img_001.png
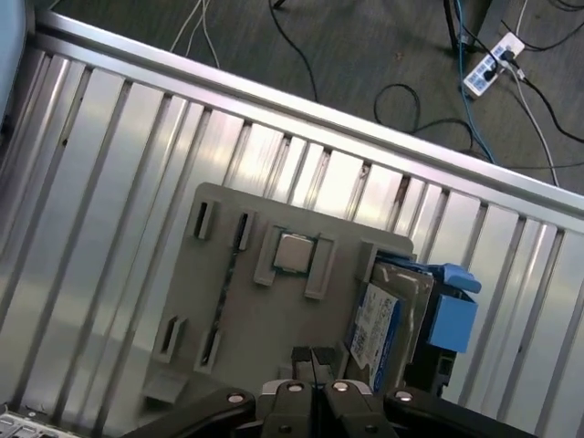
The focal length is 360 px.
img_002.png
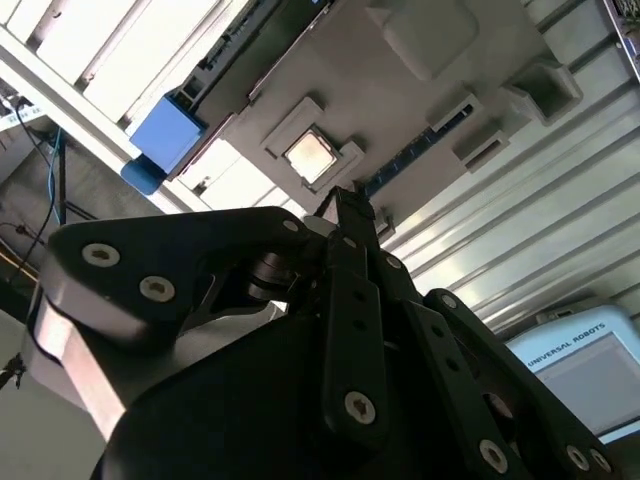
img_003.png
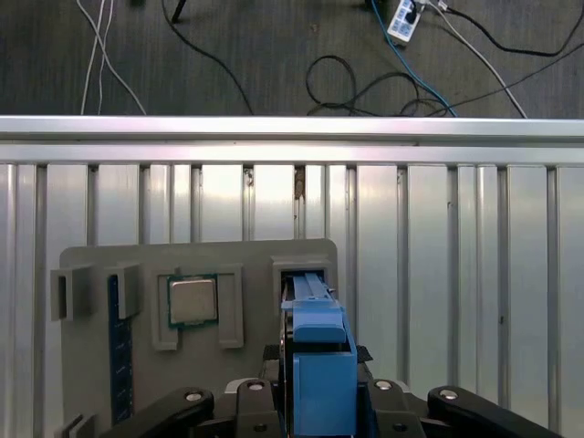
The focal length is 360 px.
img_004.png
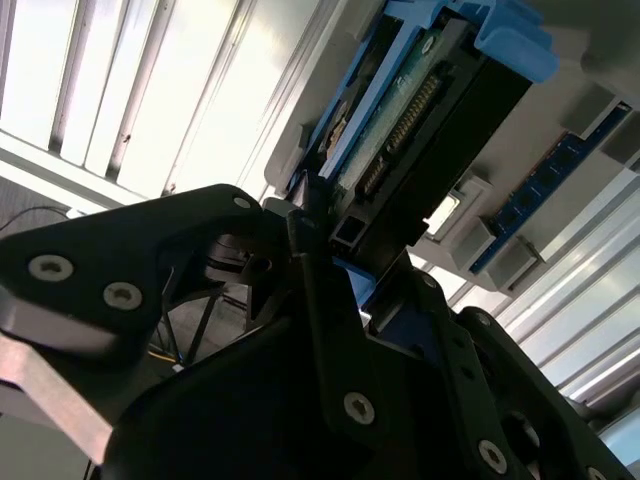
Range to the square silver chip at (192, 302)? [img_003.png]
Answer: 0.260 metres
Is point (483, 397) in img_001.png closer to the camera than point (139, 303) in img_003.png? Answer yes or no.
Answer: No
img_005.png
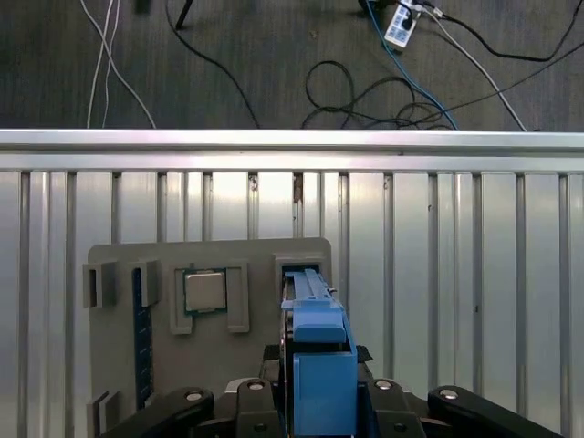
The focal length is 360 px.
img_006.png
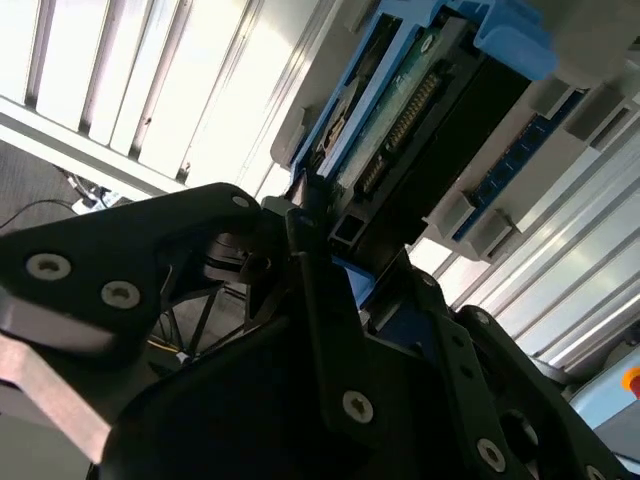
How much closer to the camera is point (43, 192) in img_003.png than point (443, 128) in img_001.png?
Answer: 0.920 metres
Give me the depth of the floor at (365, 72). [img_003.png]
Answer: 1.135 metres
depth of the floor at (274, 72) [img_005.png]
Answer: 1.169 metres
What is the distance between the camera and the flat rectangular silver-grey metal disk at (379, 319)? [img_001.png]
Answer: 0.250 metres
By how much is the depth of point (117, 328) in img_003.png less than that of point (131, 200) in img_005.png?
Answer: 0.067 metres
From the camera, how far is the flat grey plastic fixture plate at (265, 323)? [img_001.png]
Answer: 0.330 metres
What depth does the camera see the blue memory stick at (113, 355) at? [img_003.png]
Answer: 0.244 metres
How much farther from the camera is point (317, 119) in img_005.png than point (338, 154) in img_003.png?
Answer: 0.889 metres
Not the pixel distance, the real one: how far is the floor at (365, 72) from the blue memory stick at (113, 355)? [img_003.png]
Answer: 1.114 metres
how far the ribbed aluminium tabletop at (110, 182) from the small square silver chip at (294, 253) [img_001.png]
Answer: 0.185 metres
